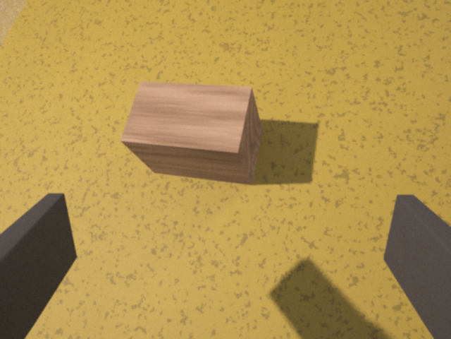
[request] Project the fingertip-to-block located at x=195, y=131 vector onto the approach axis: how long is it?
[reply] Approximately 6.7 cm.
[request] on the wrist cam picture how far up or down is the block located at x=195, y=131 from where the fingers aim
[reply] Up: 1.0 cm.
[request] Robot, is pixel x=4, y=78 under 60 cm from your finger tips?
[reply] Yes.
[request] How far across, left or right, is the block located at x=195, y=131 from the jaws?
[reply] Left: 1.6 cm.
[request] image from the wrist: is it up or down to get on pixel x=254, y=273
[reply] Down.
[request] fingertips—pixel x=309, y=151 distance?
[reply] Approximately 10.2 cm.
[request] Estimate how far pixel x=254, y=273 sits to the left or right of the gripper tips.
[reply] Right: 1.2 cm.
